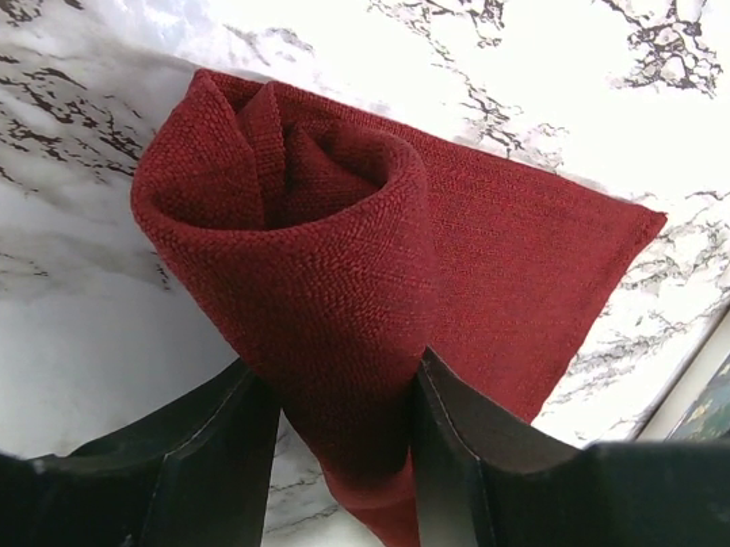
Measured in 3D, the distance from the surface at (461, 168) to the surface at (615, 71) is 6.5 cm.
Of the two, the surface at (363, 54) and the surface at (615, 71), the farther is the surface at (615, 71).
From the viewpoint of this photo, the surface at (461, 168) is 15.3 cm away.
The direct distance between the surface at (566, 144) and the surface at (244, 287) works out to 12.7 cm.
